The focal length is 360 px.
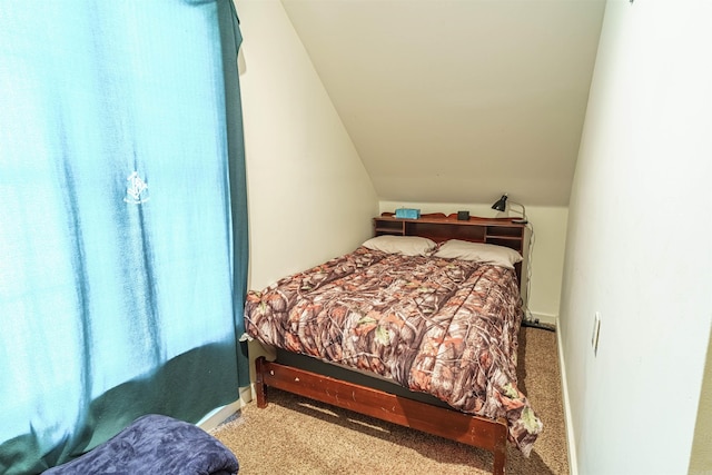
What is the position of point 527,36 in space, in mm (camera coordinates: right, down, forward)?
(1008, -1180, 2139)

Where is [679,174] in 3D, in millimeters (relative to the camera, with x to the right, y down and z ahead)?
(609, -119, 688)

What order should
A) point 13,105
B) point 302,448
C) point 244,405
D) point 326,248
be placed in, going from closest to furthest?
1. point 13,105
2. point 302,448
3. point 244,405
4. point 326,248

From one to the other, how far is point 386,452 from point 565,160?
8.19 feet

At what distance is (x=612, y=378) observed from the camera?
1047 millimetres

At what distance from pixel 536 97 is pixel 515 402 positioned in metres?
1.97

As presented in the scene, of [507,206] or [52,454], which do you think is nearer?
[52,454]

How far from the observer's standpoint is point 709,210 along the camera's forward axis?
0.55 metres

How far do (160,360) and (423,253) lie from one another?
233cm

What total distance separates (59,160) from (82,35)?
1.57 feet

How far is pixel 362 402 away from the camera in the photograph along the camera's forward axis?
1.91 m

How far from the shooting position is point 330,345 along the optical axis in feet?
6.24

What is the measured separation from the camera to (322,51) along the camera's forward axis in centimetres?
263

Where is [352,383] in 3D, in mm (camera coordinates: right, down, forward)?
(-22, 807, 2020)

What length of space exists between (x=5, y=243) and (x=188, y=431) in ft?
2.96

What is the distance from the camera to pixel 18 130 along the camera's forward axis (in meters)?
1.20

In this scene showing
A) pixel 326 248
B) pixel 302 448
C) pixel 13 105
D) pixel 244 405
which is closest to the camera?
pixel 13 105

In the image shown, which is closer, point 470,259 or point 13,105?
point 13,105

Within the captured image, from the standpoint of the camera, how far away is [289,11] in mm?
2439

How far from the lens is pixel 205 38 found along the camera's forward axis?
1794 millimetres

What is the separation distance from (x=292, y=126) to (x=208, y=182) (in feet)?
2.96

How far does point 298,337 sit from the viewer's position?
1988mm

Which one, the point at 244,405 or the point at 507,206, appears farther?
the point at 507,206
